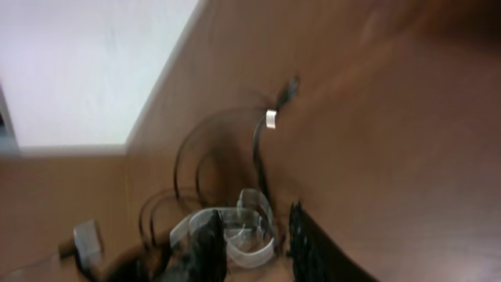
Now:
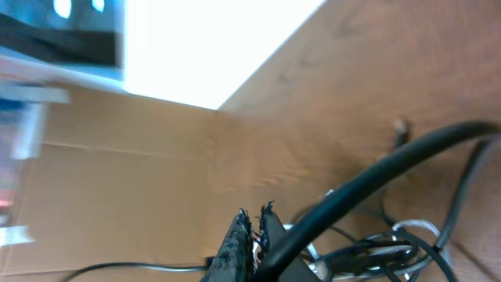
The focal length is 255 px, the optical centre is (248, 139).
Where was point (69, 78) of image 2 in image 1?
out of view
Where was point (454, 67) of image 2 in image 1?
[244, 86]
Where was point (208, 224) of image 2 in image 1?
hidden
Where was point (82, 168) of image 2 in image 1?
out of view
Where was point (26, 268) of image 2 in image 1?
out of view
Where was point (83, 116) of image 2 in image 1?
out of view
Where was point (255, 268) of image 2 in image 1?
on the gripper
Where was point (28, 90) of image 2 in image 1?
out of view
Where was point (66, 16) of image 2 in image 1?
out of view
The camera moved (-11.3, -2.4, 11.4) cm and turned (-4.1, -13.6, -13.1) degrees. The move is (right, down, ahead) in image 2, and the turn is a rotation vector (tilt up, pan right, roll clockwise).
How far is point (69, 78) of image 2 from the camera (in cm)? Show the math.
Same point in image 1: out of view, so can't triangulate
Estimated depth ≈ 86.9 cm
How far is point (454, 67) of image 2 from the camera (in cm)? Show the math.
Same point in image 1: (244, 86)
Lens distortion: small
Without the rotation = (244, 86) rotated by (4.1, 13.6, 13.1) degrees = (321, 72)
Disparity in x = 321 - 454 = -133 px
Pixels from centre = 321 - 248 = 73 px
Depth = (focal length × move right - pixels from centre × move ahead) / disparity = (255 × (-11.3) - 73 × 11.4) / (-133) = (-2881.5 - 832.2) / (-133) = -3713.7 / (-133) = 27.9 cm
